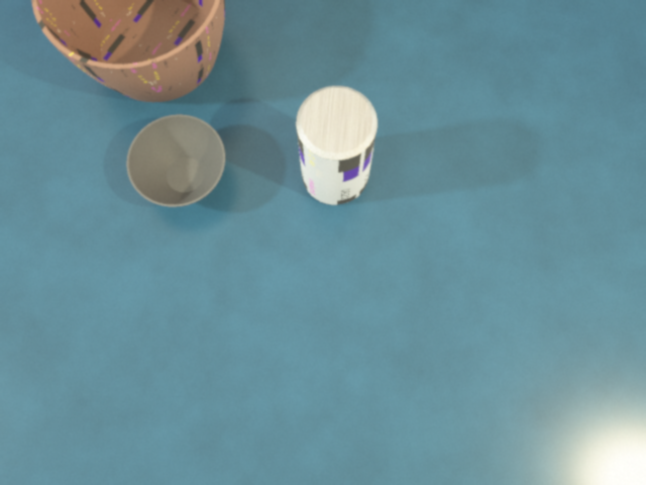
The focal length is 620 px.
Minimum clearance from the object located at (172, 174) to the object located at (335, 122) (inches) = 2.8
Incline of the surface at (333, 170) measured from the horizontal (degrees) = 90
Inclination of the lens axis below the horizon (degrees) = 75
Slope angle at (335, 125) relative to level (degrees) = 0
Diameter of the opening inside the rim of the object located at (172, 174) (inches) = 3.5
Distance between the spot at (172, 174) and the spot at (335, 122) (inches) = 7.9
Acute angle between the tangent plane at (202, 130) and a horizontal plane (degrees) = 63
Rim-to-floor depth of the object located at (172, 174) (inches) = 1.5
